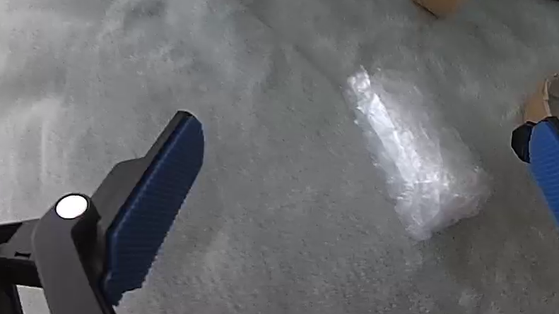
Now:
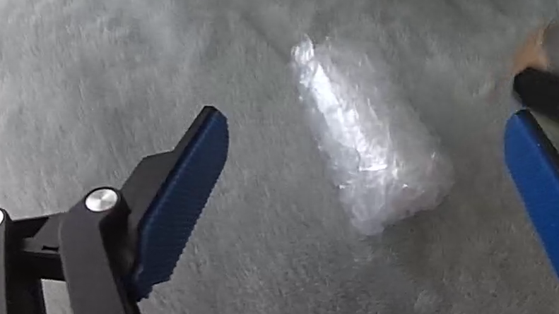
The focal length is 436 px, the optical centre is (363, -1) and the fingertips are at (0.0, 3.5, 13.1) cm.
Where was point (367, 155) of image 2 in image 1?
[422, 170]
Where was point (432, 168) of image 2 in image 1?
[476, 180]
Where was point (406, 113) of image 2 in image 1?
[451, 134]
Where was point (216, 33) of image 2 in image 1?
[275, 64]
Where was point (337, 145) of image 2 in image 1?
[393, 162]
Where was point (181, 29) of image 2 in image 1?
[242, 61]
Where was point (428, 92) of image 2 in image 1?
[464, 116]
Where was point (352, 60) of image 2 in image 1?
[403, 89]
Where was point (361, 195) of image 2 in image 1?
[418, 204]
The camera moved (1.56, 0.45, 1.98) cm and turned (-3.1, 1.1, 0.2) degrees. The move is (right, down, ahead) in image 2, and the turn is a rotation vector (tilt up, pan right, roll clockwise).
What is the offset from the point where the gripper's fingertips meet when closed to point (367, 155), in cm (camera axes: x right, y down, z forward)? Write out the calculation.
Match in image 1: (422, 170)
Lens distortion: too large to triangulate
Estimated depth ≈ 11.9 cm
Right of the camera ≈ 0.1 cm
Down from the camera ≈ 4.5 cm
From the fingertips = (right, down, depth) - fingertips = (0.1, 4.5, 11.9) - (0.0, 3.5, 13.1) = (0.1, 1.0, -1.2) cm
Between the fingers? yes
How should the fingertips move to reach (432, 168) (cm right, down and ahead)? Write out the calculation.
Match in image 1: (476, 180)
Lens distortion: too large to triangulate
Estimated depth ≈ 11.7 cm
Right of the camera ≈ 1.9 cm
Down from the camera ≈ 4.8 cm
From the fingertips = (right, down, depth) - fingertips = (1.9, 4.8, 11.7) - (0.0, 3.5, 13.1) = (1.9, 1.3, -1.4) cm
Between the fingers? yes
